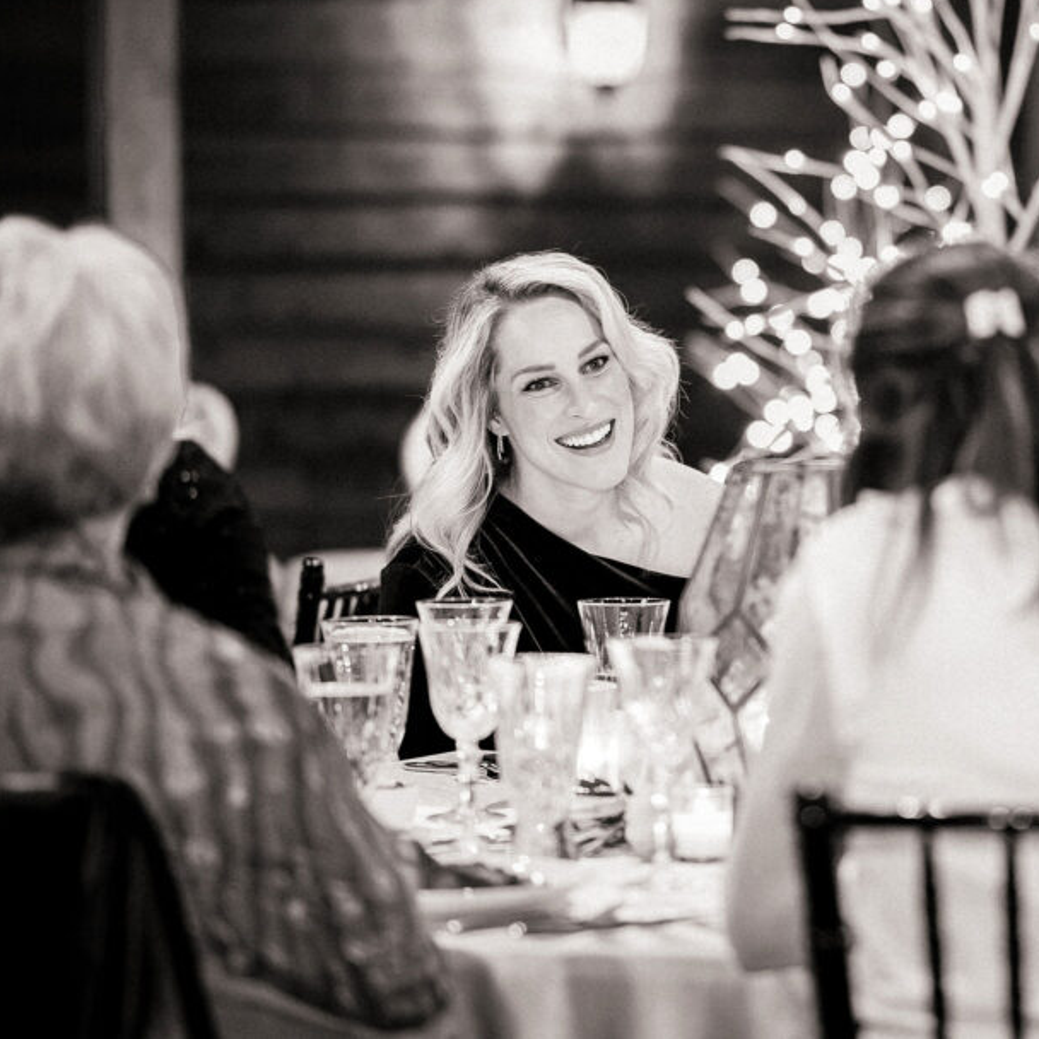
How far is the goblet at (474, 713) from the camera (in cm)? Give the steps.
Edges: (504, 618), (460, 852)
Physical span ≈ 20.2 cm
Span in pixels = √((504 - 460)² + (852 - 618)²) = 238 px
Focal length ≈ 4130 px
Depth = focal length × physical span / span in pixels = 4130 × 20.2 / 238 = 350.5 cm
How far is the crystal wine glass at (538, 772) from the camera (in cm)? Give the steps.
Edges: (543, 653), (543, 863)
Physical span ≈ 17.0 cm
Span in pixels = 863 - 653 = 210 px
Depth = focal length × physical span / span in pixels = 4130 × 17.0 / 210 = 334.3 cm
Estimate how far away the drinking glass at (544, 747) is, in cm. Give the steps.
Edges: (543, 653), (543, 863)
Physical span ≈ 17.0 cm
Span in pixels = 863 - 653 = 210 px
Depth = focal length × physical span / span in pixels = 4130 × 17.0 / 210 = 334.3 cm
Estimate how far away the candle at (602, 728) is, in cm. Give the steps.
Edges: (603, 676), (597, 791)
Physical span ≈ 10.9 cm
Span in pixels = √((603 - 597)² + (791 - 676)²) = 115 px
Depth = focal length × physical span / span in pixels = 4130 × 10.9 / 115 = 391.5 cm
